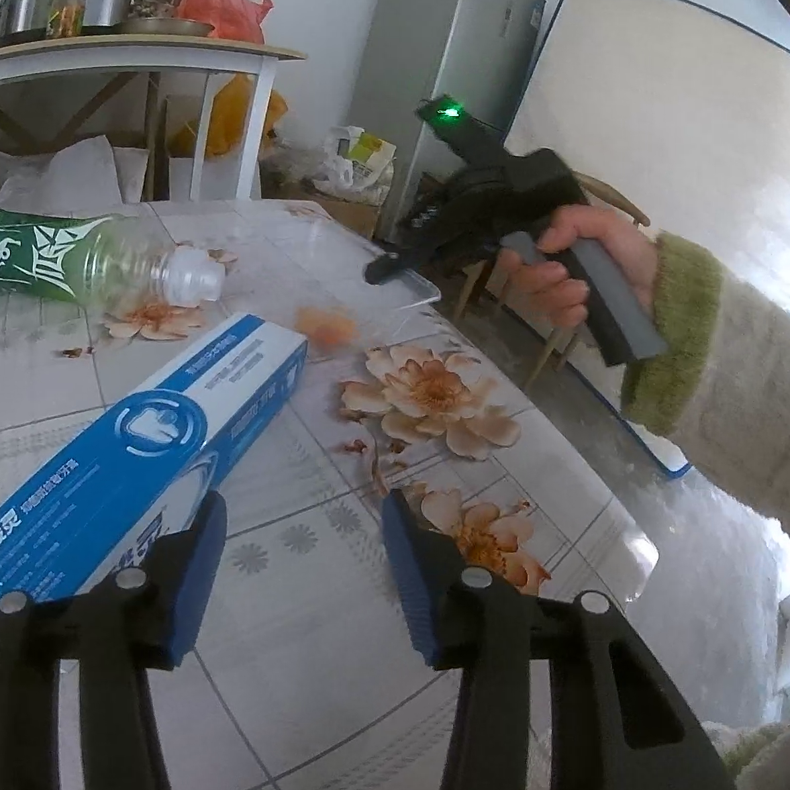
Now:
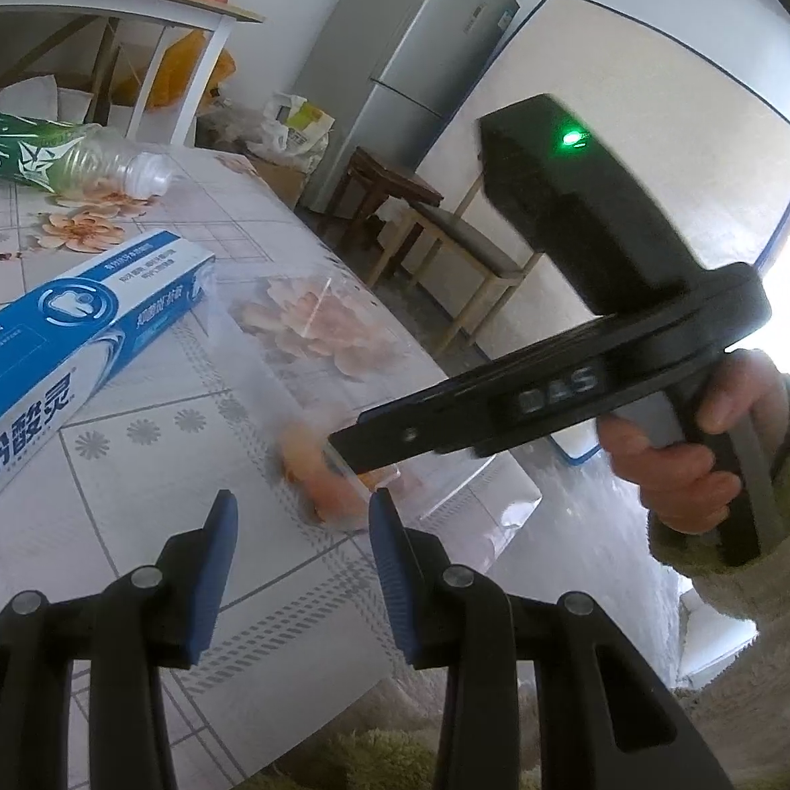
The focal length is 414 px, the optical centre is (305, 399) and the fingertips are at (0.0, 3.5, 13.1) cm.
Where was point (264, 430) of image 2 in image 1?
[380, 539]
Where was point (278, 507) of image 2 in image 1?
[399, 627]
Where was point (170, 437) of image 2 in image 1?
[279, 561]
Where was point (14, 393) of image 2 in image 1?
[101, 546]
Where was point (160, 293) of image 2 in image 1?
[252, 400]
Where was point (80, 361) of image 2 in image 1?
[172, 497]
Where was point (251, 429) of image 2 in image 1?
[366, 540]
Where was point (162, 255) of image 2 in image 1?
[248, 348]
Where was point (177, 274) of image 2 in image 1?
[268, 373]
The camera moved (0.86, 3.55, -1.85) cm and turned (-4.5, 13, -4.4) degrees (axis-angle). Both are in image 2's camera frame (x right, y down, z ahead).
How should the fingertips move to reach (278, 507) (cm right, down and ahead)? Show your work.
Match in image 1: (399, 627)
Lens distortion: too large to triangulate
Depth: about 17.8 cm
Right of the camera = (x - centre x) * depth / focal length = (278 - 305) * 17.8 / 414 = -1.2 cm
Down from the camera = (y - centre y) * depth / focal length = (507 - 399) * 17.8 / 414 = 4.6 cm
Offset = (right, down, depth) - fingertips = (-1.2, 4.6, 17.8) - (0.0, 3.5, 13.1) = (-1.2, 1.1, 4.7) cm
If I closed now, would that point be between the fingertips? no
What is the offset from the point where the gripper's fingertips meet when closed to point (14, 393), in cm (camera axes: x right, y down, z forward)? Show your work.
Match in image 1: (101, 546)
Lens distortion: too large to triangulate
Depth: about 12.0 cm
Right of the camera: about -10.3 cm
Down from the camera: about -0.2 cm
Offset = (right, down, depth) - fingertips = (-10.3, -0.2, 12.0) - (0.0, 3.5, 13.1) = (-10.3, -3.7, -1.1) cm
If I closed now, would that point be between the fingertips? no
